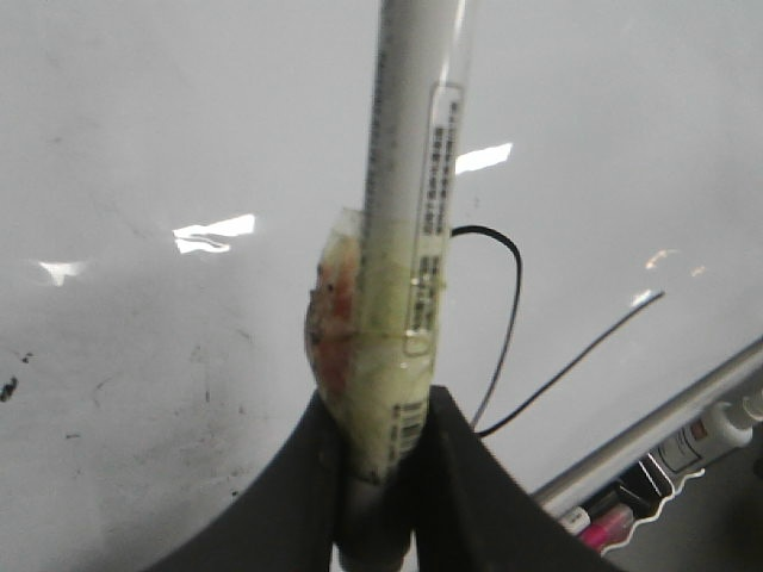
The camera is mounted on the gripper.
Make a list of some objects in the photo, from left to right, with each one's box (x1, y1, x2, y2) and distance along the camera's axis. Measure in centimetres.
- pink bottle: [578, 504, 634, 552]; 47.0 cm
- clear plastic bottle: [651, 388, 763, 480]; 51.7 cm

